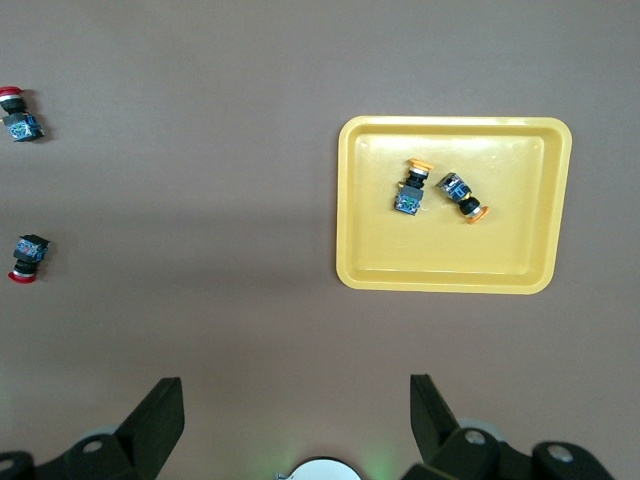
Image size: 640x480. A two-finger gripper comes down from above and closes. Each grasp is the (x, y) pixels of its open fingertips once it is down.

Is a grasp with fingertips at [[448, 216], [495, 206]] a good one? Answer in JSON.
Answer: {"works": true}

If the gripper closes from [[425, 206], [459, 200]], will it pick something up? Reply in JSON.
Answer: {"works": false, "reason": "finger_hits_object"}

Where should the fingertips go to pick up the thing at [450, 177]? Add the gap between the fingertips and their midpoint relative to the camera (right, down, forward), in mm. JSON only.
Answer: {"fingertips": [[448, 208], [473, 186]], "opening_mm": 49, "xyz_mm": [211, -67, 587]}

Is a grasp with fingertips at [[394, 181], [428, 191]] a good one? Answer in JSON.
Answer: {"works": true}

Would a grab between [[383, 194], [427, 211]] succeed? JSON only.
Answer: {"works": true}

